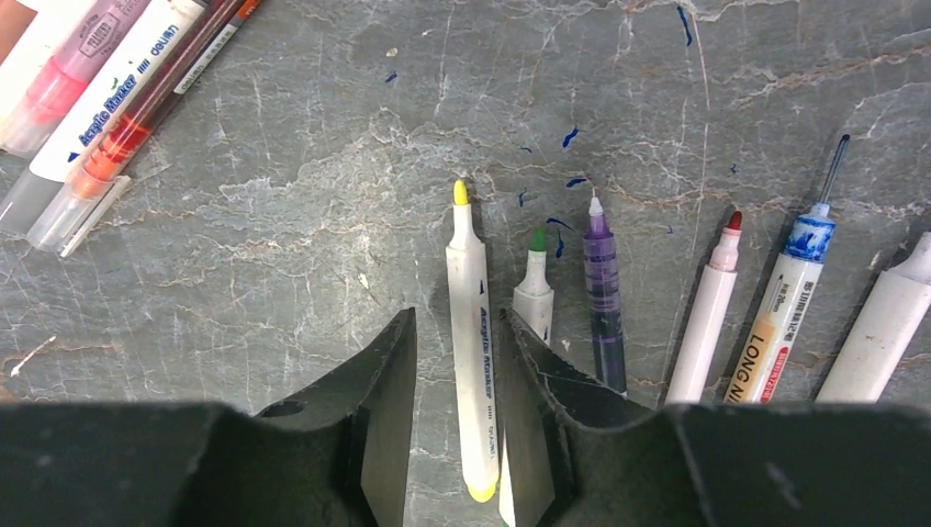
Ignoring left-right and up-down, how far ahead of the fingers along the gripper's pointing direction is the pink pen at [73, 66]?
6.6 cm forward.

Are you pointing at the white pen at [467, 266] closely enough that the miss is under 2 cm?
yes

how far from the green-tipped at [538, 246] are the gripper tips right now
3.4 cm away.

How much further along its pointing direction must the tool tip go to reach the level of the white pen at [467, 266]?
1.4 cm forward.

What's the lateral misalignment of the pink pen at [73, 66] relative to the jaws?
Maybe 12.6 cm to the left.

